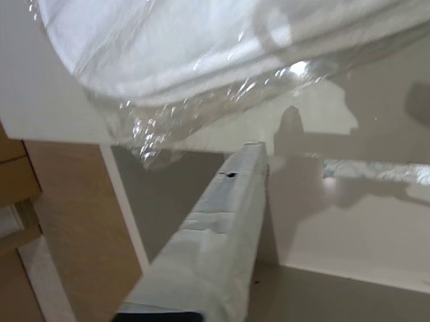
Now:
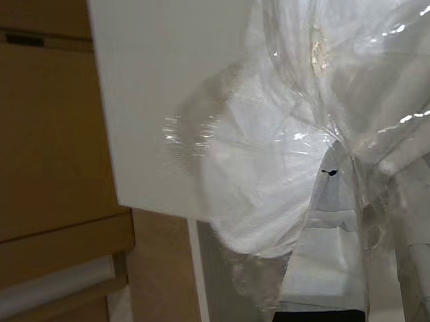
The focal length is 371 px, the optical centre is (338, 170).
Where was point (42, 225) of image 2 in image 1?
out of view
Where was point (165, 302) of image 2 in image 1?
[90, 246]
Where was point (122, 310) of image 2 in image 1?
[41, 261]
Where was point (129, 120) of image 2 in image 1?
out of view
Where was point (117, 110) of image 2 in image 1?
out of view
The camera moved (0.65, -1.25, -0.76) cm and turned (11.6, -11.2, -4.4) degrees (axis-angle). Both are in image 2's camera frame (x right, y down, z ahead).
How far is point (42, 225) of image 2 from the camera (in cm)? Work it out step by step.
Match in image 1: out of view, so can't triangulate
Depth ≈ 135.6 cm
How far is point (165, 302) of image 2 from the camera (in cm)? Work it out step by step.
Match in image 1: (90, 246)
Lens distortion: small
Without the rotation = (90, 246) rotated by (-11.6, 11.2, 4.4) degrees = (166, 300)
Shift in y = 300 - 302 = -2 px, too small to triangulate
Depth ≈ 156.7 cm
